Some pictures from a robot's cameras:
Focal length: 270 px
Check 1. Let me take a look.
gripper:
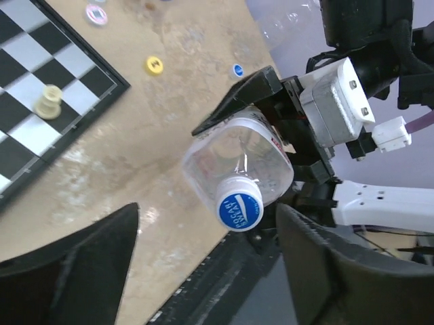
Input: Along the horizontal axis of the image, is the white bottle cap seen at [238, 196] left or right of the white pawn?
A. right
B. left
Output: A
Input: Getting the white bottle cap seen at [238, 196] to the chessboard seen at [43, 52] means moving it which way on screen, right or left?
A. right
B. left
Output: B
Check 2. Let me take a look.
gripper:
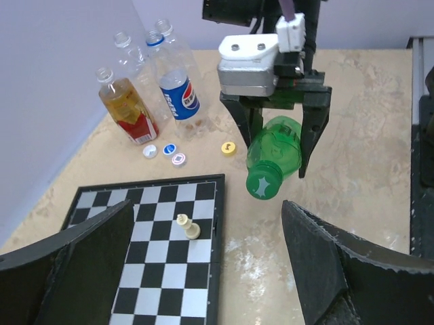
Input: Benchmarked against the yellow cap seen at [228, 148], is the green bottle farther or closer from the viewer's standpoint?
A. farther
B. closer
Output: B
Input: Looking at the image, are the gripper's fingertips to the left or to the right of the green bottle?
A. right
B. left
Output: B
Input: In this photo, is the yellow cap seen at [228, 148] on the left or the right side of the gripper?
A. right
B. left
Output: A
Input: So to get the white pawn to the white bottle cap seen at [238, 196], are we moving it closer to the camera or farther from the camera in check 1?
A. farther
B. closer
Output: B
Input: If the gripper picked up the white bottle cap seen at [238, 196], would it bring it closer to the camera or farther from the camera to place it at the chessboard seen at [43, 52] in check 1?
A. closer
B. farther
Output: B
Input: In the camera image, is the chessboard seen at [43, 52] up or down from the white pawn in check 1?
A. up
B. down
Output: A
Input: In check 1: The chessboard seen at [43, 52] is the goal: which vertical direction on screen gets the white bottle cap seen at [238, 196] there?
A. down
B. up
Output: B
